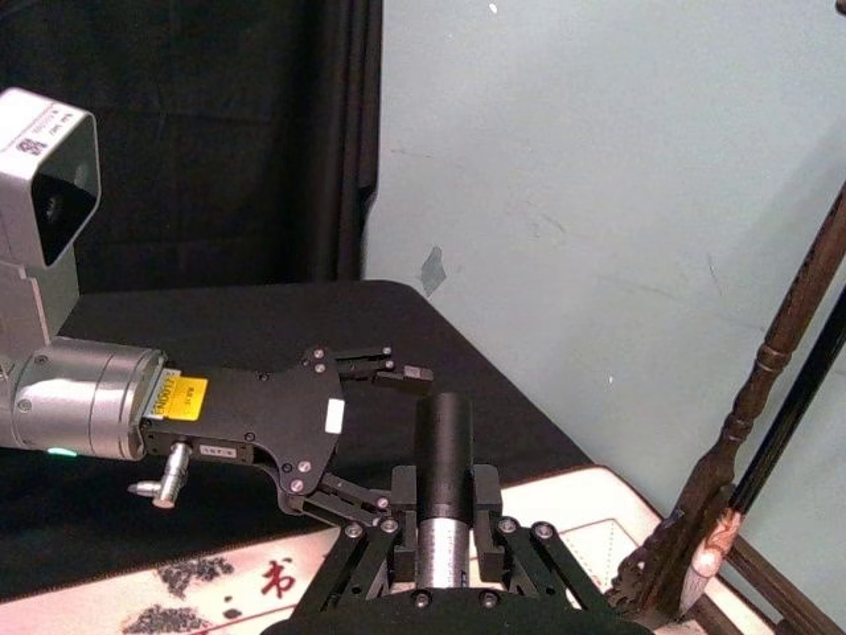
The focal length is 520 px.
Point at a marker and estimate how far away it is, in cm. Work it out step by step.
Location: (446, 458)
Opposite edges: (417, 490), (473, 491)
Apparent span = √((473 - 417)² + (491 - 490)²) = 56 px
Actual span ≈ 1.7 cm
Distance from the camera = focal length × actual span / apparent span = 520 × 1.7 / 56 = 15.8 cm
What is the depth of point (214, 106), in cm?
75.6
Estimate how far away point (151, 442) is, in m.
0.260
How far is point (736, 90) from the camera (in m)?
0.350
